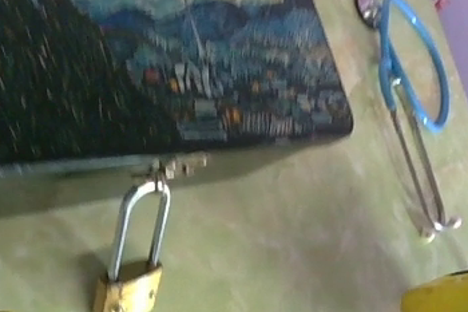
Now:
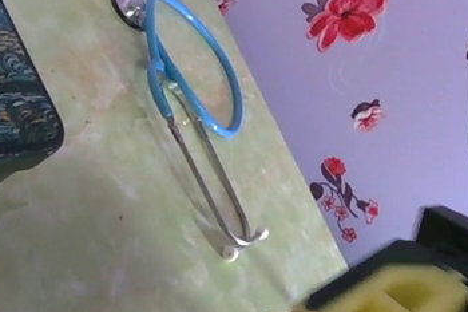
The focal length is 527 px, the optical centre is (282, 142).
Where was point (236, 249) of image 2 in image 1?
[432, 232]
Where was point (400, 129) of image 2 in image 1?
out of view
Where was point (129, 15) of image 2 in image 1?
[366, 16]
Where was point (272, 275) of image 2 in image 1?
[458, 261]
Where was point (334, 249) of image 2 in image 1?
out of view
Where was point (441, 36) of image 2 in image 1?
out of view
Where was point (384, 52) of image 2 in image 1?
out of view
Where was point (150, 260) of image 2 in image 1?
[369, 226]
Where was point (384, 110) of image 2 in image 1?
out of view
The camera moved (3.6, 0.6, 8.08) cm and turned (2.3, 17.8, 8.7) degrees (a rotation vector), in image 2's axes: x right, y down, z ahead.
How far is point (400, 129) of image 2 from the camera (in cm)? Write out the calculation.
Same point in image 1: out of view, so can't triangulate
Estimated depth ≈ 69.4 cm
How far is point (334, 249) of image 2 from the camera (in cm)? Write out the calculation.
Same point in image 1: out of view, so can't triangulate
Estimated depth ≈ 64.0 cm
